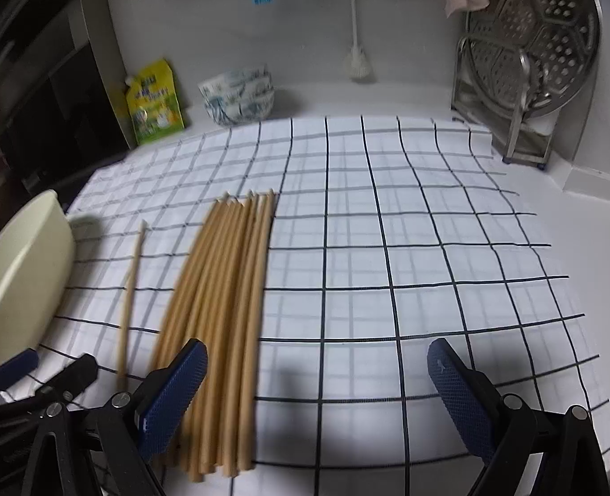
Q1. Which has the larger distance to the camera, the checked cloth @ (405,254) or point (198,95)?
A1. Point (198,95)

Q2. How far is point (382,466) from me, looking through this camera? I need it in cm.
A2. 10.2 centimeters

Q3. how far away is point (193,94) from the camera in this shot
I need it in cm.
A3. 46.6 centimeters

